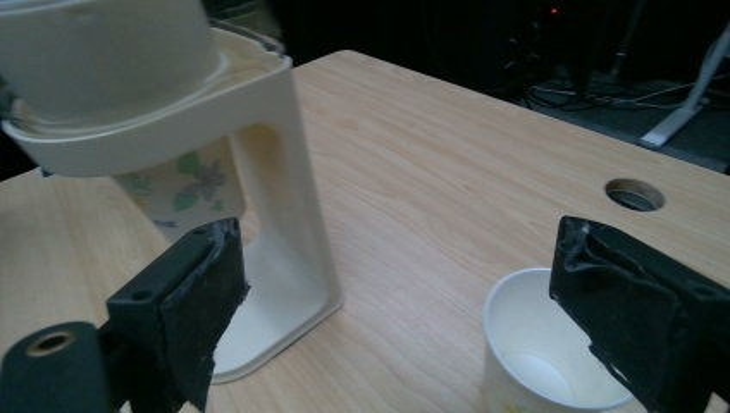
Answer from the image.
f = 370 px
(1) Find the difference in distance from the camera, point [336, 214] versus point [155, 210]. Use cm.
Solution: Roughly 18 cm
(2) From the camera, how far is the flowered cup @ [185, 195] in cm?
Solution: Roughly 19 cm
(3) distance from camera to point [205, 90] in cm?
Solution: Roughly 16 cm
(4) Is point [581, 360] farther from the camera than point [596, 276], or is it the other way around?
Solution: Point [581, 360]
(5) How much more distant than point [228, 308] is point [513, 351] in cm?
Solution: Roughly 17 cm
